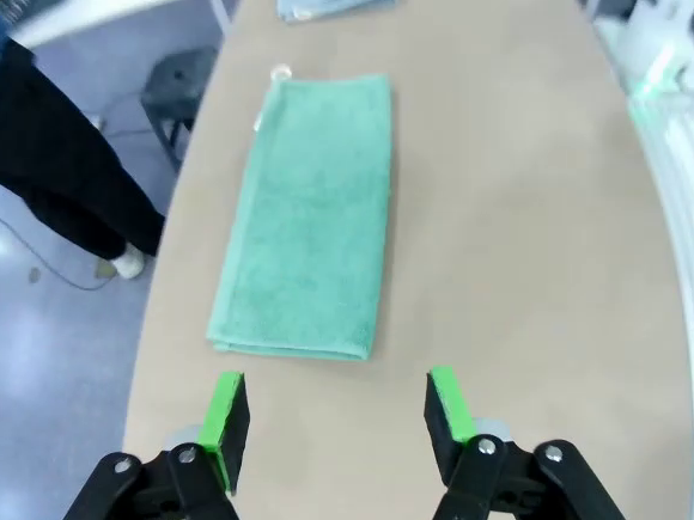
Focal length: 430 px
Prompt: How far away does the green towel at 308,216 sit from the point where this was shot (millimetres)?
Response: 468 mm

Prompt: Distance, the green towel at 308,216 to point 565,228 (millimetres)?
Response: 280 mm

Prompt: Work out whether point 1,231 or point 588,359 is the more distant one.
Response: point 1,231

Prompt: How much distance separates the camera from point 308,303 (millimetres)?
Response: 428 mm

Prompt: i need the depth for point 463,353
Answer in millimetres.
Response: 391 mm

